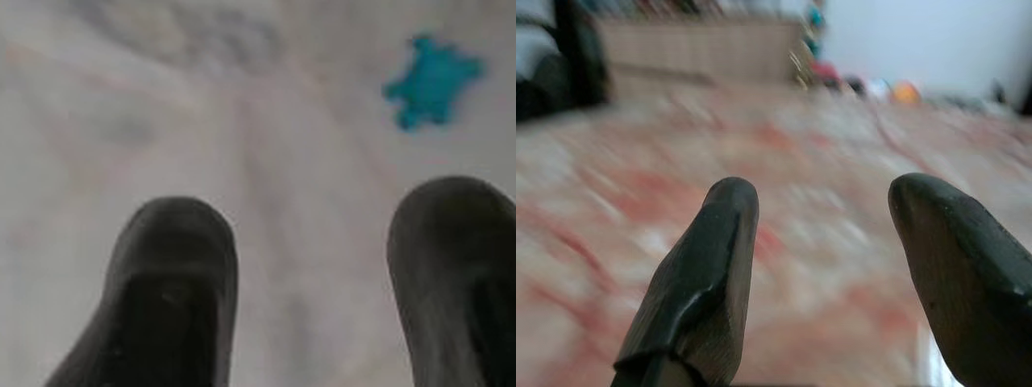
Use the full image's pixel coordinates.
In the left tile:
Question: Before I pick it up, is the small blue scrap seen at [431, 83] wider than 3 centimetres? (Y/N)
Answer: Y.

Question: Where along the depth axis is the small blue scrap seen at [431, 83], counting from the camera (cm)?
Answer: About 77 centimetres.

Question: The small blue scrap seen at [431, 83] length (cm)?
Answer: About 10 centimetres.

